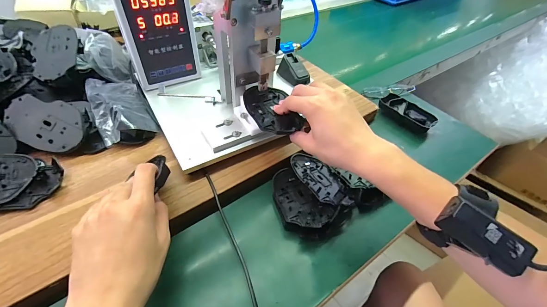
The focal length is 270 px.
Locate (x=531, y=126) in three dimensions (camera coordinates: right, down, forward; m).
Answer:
(0.909, -0.096, 0.947)

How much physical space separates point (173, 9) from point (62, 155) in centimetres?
27.7

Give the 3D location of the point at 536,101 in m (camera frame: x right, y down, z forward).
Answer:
(0.932, -0.183, 0.950)

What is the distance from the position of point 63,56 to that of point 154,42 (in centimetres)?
15.8

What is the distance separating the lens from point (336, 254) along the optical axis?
35.6cm

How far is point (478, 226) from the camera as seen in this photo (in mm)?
222

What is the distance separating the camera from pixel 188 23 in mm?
448

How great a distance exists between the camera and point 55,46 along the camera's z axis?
454 mm

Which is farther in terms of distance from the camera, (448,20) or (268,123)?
(448,20)

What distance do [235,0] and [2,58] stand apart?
477 mm

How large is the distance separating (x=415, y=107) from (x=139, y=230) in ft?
1.748

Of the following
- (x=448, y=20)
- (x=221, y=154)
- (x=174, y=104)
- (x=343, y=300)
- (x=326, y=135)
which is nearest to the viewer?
(x=326, y=135)

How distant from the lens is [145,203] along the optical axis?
253 millimetres

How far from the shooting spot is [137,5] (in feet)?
1.299

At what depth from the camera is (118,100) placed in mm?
427

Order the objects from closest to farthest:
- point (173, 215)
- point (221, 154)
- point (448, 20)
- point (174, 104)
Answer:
point (173, 215) → point (221, 154) → point (174, 104) → point (448, 20)

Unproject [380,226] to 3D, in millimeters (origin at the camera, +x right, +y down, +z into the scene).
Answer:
(152, 104, 381)

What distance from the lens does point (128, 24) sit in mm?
404

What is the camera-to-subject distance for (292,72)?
20.26 inches

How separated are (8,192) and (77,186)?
0.072 m

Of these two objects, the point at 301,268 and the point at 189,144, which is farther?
the point at 189,144

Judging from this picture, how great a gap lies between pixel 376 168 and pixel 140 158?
1.115 ft

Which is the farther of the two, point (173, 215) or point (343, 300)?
point (343, 300)
